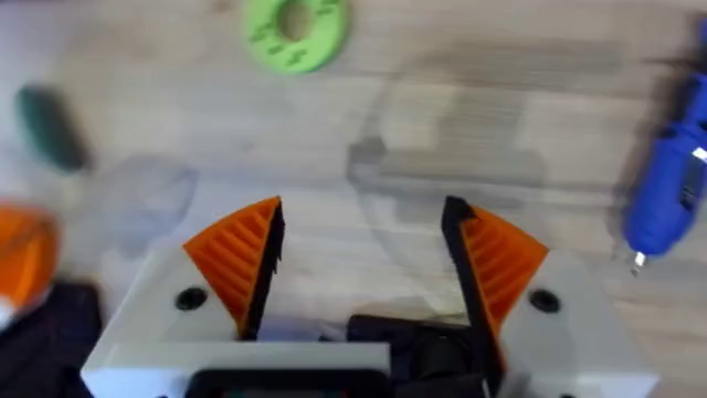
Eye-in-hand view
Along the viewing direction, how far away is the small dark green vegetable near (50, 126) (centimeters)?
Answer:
around 40.0 cm
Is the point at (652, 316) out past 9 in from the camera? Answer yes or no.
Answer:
yes
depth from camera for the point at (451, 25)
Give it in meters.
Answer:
around 0.356 m
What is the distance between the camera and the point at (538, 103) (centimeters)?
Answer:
around 36.2 cm
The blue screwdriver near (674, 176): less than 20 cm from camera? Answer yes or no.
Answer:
no
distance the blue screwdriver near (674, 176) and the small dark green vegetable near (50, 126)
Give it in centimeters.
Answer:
around 56.8 cm
